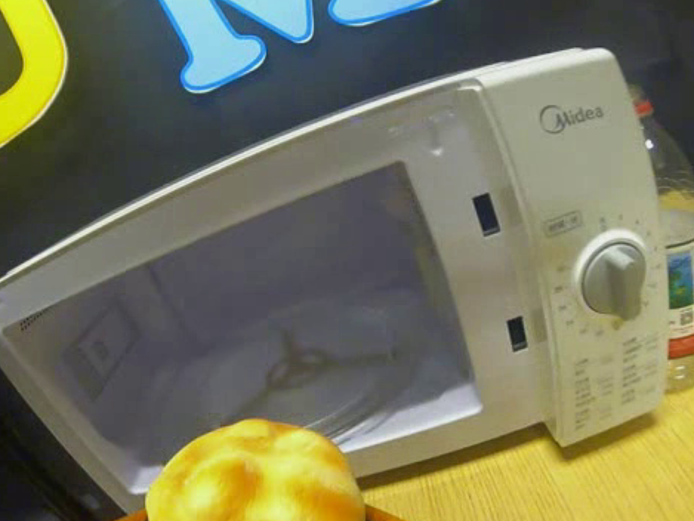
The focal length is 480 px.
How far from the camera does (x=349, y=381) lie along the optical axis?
34.2 centimetres

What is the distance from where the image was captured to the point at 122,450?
0.287 meters

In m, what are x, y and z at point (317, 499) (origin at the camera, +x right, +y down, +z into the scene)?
(-0.006, 0.070, 0.111)

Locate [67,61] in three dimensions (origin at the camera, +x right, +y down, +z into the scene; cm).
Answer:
(-34.3, -31.7, 51.1)

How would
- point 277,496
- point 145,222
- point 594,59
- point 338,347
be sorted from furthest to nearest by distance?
point 338,347, point 145,222, point 594,59, point 277,496

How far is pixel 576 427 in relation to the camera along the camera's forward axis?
238mm

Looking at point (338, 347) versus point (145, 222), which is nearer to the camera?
point (145, 222)

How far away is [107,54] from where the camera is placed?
513 mm

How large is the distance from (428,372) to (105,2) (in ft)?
2.020

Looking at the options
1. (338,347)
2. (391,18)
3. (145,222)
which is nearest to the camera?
(145,222)

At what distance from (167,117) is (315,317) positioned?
33.9cm

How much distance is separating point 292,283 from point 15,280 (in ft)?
0.942

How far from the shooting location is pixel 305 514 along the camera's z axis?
0.346ft

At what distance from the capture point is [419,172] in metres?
0.207

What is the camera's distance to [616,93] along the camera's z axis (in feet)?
0.556

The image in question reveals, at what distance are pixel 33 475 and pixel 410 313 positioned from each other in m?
0.322

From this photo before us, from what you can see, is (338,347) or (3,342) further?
(338,347)

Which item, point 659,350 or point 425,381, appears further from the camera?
point 425,381

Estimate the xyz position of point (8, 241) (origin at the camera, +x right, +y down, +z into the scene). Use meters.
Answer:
(-0.479, -0.048, 0.576)

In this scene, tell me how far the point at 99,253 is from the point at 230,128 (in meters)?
0.393

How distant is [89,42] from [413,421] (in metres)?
0.614

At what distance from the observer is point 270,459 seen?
12.0 cm

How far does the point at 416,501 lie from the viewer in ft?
0.842
